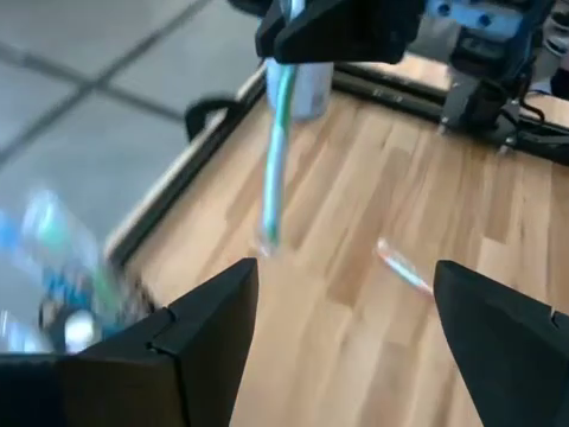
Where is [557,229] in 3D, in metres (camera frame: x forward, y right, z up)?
(0.522, 0.396, -0.023)

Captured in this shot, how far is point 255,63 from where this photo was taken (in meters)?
2.166

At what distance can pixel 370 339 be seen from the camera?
0.433 meters

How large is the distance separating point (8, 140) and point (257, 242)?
5.804ft

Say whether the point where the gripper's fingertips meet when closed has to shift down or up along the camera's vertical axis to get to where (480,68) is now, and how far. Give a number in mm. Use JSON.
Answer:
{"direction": "up", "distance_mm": 98}

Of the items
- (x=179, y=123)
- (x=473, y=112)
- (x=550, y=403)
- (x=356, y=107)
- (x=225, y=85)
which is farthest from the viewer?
(x=225, y=85)

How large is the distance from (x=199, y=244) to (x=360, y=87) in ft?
1.338

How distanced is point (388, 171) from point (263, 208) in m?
0.202

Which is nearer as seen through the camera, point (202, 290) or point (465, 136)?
point (202, 290)

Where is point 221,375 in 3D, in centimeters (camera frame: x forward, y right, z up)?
(7.5, -1.2, -3.1)

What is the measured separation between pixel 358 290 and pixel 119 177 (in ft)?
4.754

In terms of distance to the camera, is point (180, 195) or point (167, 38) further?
point (167, 38)

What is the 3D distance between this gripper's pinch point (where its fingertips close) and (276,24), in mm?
117

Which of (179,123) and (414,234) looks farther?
(179,123)

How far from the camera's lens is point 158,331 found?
6.8 centimetres

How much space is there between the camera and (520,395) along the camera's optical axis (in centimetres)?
6.7

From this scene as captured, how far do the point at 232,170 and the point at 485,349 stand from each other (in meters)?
0.526

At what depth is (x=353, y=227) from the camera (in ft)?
1.721

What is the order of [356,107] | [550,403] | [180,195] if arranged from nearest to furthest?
[550,403]
[180,195]
[356,107]

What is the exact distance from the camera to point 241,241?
51.1cm

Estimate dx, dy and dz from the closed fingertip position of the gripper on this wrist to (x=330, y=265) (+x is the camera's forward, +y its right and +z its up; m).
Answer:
(0.383, 0.040, -0.046)

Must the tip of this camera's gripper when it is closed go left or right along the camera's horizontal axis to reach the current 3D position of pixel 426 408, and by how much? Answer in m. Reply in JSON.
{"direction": "right", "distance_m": 0.130}

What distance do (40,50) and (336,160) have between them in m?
2.265

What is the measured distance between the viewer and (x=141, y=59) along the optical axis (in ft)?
7.081

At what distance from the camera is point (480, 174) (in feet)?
1.915

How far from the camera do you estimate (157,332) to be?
0.220ft

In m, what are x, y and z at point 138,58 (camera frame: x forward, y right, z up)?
(2.165, -0.794, 0.844)
